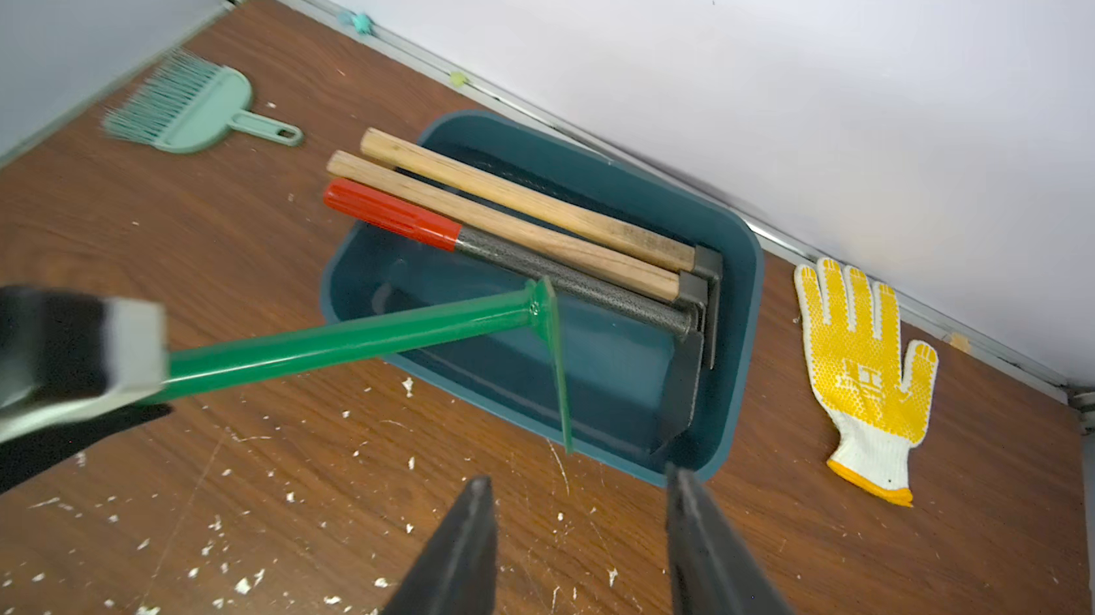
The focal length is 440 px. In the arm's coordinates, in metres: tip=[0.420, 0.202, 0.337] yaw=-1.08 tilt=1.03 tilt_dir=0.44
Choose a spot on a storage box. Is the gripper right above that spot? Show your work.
Storage box: at (745, 293)
Where the gripper would land: (545, 537)
Gap right in the image: about 0.177 m
Gap up in the image: about 0.182 m
Image right, in the arm's axes = (cos(yaw), sin(yaw)) = (cos(-1.08), sin(-1.08)) = (0.471, -0.882)
Image up, in the arm's axes = (-sin(yaw), cos(yaw)) = (0.882, 0.471)
Move = gap right * image right + gap up * image up = 0.177 * (0.471, -0.882) + 0.182 * (0.882, 0.471) = (0.244, -0.070) m
Target = tip + move = (0.420, 0.202) + (0.244, -0.070) = (0.664, 0.132) m
Distance to move = sqrt(0.244^2 + (-0.070)^2) = 0.254 m
Lined up (within 0.02 m)? 0.254 >= 0.02, so no
